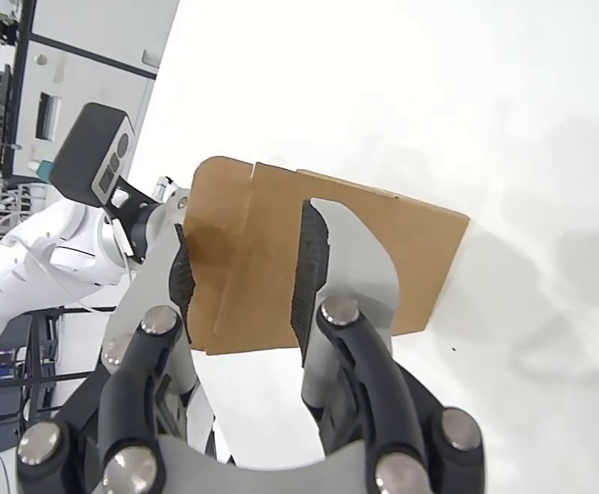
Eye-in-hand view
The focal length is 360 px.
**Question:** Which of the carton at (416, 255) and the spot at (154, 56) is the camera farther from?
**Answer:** The spot at (154, 56)

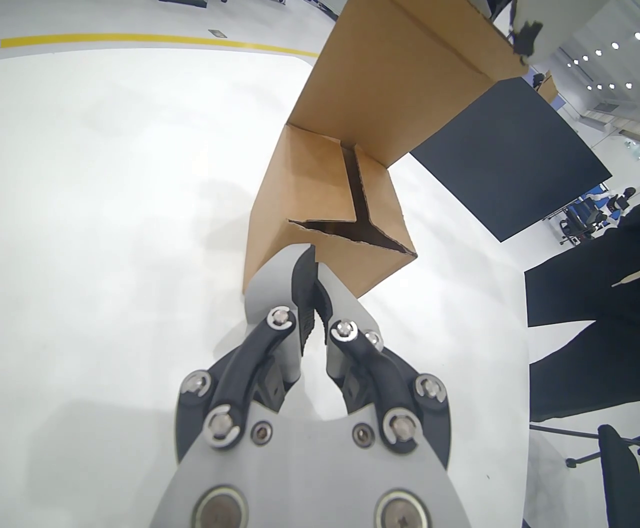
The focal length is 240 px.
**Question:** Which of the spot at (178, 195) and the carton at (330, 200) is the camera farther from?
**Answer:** The spot at (178, 195)

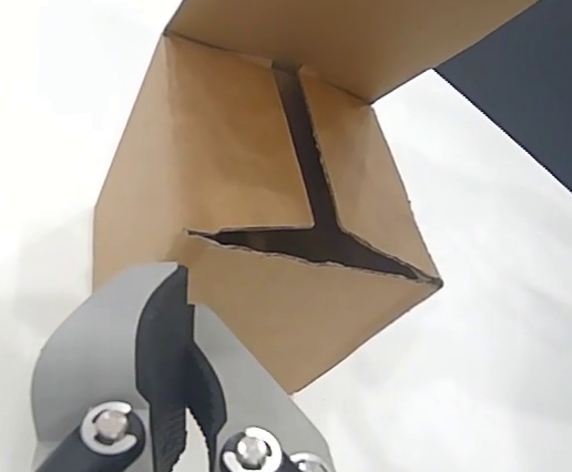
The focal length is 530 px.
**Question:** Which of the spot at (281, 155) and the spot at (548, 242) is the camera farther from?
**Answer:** The spot at (548, 242)

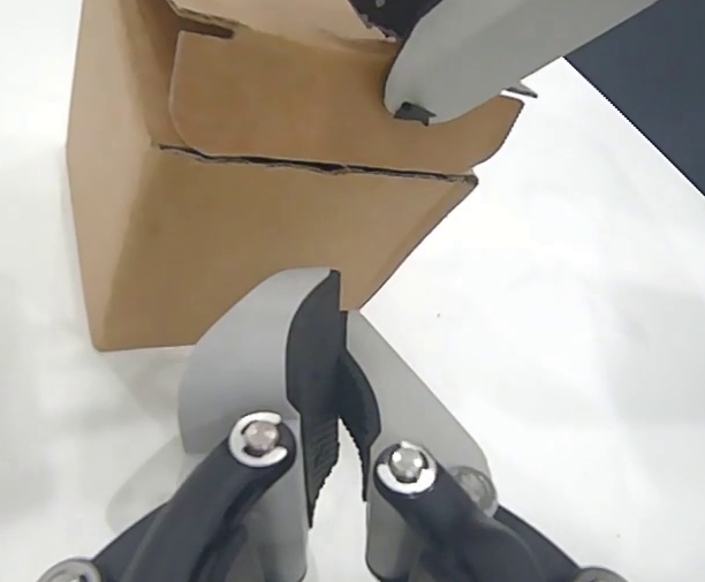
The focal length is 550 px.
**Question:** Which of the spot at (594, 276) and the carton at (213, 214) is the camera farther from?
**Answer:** The spot at (594, 276)

